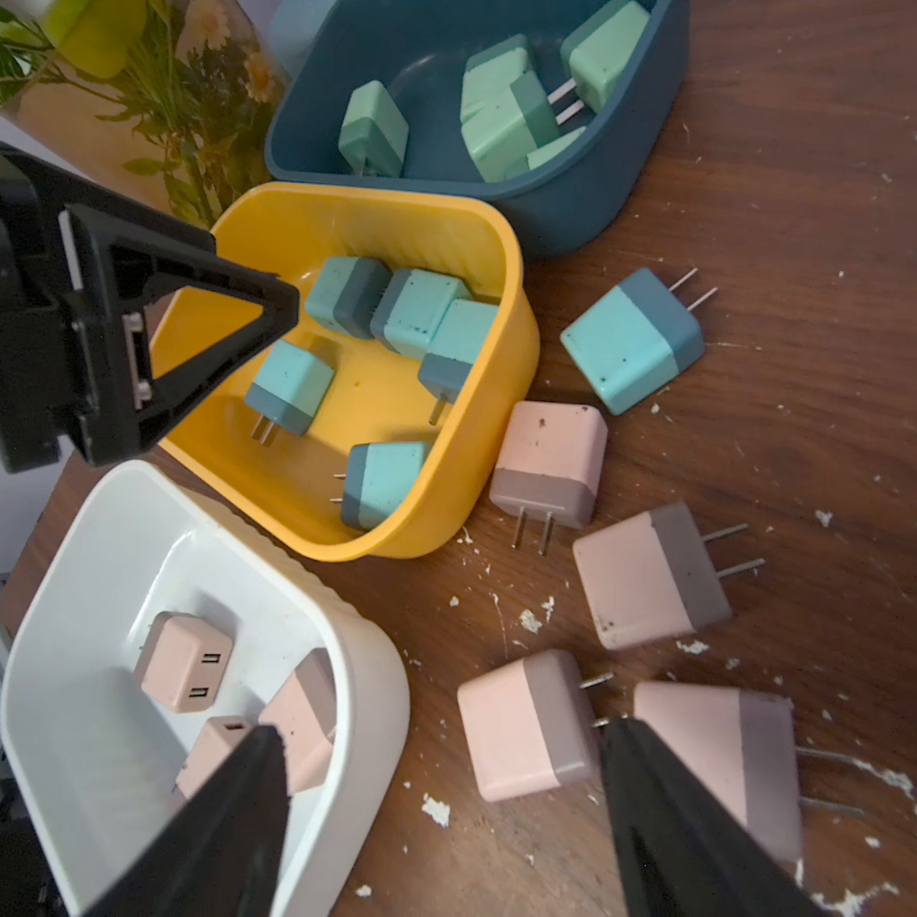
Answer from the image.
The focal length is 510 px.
### Measured only along the gripper's pointing direction, how far away from the fingertips is the yellow bin at [290, 224]? [mm] Just the number.
293

### Measured only along the gripper's pointing direction, how far away from the fingertips is the blue bin at [402, 43]? [mm] Just the number.
396

### what correction lines the end effector up with the blue bin at [402, 43]? horizontal and vertical
[mm]
22 to the left, 175 up

